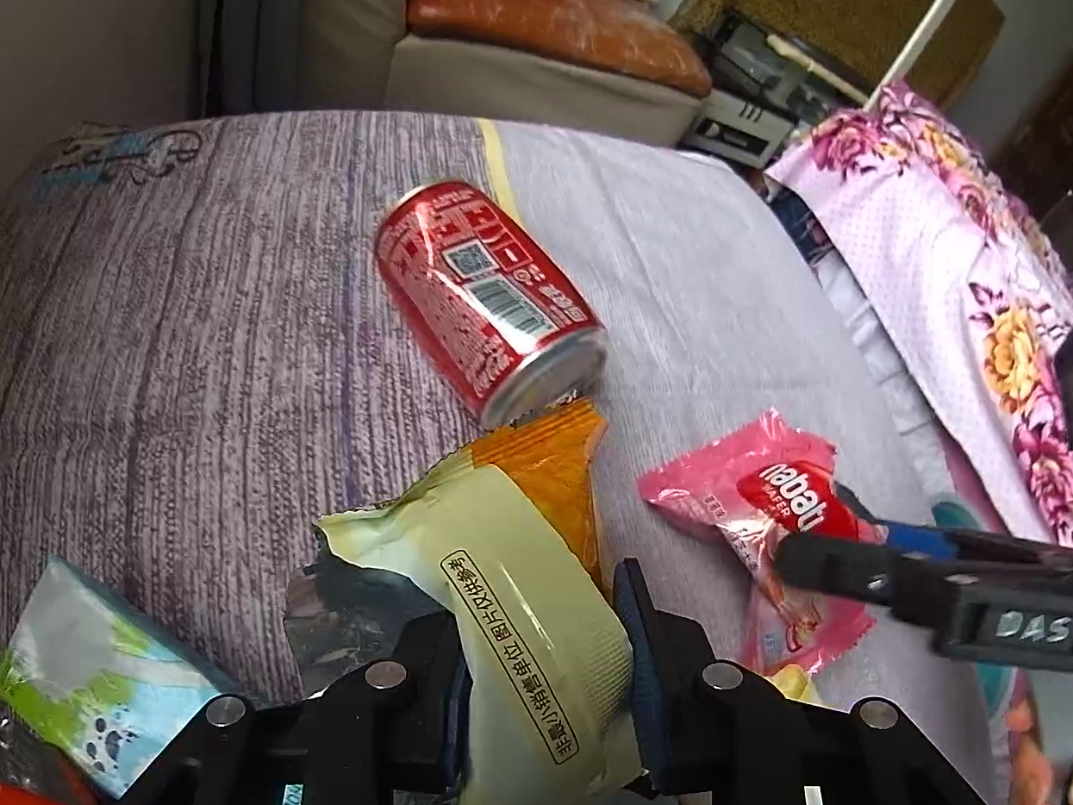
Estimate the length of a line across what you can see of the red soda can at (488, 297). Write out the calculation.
True size ≈ 5.7 cm
Opposite edges: (424, 348), (544, 253)
Size in the image = √((544 - 424)² + (348 - 253)²) = 153 px
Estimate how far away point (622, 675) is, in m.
0.092
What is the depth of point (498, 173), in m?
0.284
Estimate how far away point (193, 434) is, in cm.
16.3
